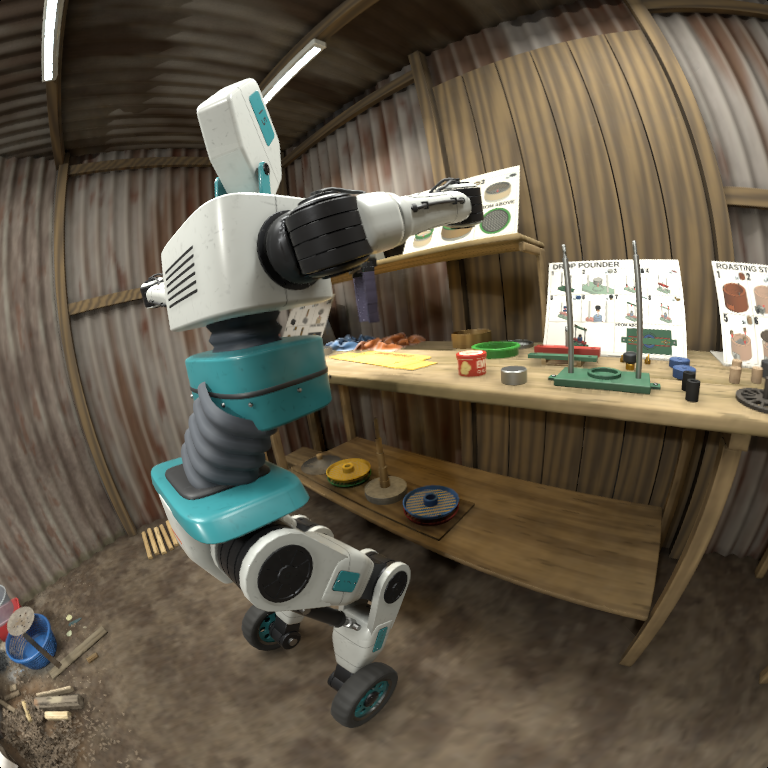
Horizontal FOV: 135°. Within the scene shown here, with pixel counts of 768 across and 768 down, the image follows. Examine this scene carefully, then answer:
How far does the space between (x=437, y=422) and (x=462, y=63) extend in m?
1.695

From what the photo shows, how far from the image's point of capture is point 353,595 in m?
0.512

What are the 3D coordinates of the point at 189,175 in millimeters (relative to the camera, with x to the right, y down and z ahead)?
(-1188, -1273, 1463)

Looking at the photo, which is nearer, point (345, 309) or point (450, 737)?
point (450, 737)

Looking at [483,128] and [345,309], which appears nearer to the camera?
[483,128]

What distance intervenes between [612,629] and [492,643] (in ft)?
1.304

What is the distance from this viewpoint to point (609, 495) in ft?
3.257

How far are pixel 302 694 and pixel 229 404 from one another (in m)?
0.885

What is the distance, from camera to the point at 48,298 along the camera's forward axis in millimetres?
989

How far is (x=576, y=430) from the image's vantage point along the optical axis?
3.446 ft

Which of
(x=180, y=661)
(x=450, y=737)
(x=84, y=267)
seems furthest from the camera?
(x=84, y=267)

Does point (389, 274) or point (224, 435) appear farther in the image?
point (389, 274)

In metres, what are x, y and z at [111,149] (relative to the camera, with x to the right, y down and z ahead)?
(-1.535, -1.321, 1.033)

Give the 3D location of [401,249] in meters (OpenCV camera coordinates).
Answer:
(0.082, -0.628, 1.438)

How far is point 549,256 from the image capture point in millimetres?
961

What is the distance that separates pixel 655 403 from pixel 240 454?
64.9 centimetres

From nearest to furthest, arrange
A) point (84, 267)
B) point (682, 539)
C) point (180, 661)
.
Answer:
point (180, 661)
point (682, 539)
point (84, 267)

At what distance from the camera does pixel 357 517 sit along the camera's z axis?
1515mm

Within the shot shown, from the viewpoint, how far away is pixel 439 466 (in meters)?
1.440

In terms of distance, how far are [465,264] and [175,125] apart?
1.737 m

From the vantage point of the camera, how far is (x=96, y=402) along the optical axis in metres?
1.265

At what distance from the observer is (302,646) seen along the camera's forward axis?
2.625ft

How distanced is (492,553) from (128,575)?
1616mm
